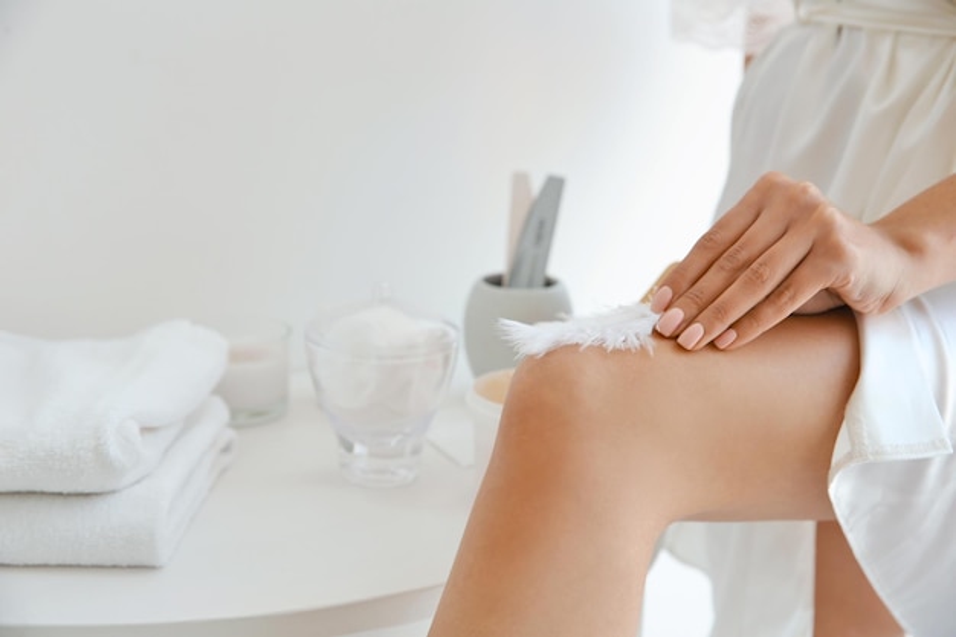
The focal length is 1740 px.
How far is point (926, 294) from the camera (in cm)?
113.3
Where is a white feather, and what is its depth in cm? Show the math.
Pixel: (584, 332)
Endpoints: (504, 338), (655, 323)
Span in the image = √((655 - 504)² + (338 - 323)²) = 152 px
True span ≈ 9.3 cm
Distance = focal length · true span / span in the image = 1740 · 9.3 / 152 = 106.5 cm
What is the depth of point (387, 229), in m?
1.564
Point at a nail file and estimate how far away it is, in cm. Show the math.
Pixel: (518, 216)
Endpoints: (506, 286), (524, 173)
Span in the image = √((524 - 506)² + (286 - 173)²) = 114 px
True span ≈ 9.8 cm
Distance = focal length · true span / span in the image = 1740 · 9.8 / 114 = 149.6 cm
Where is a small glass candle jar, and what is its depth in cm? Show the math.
Pixel: (255, 370)
Endpoints: (254, 423), (257, 316)
Span in the image = √((257 - 254)² + (423 - 316)²) = 107 px
True span ≈ 8.7 cm
Distance = focal length · true span / span in the image = 1740 · 8.7 / 107 = 141.5 cm
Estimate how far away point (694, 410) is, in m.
1.045
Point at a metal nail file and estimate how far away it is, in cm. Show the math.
Pixel: (536, 237)
Endpoints: (521, 286), (555, 177)
Span in the image = √((555 - 521)² + (286 - 177)²) = 114 px
True span ≈ 9.6 cm
Distance = focal length · true span / span in the image = 1740 · 9.6 / 114 = 146.5 cm
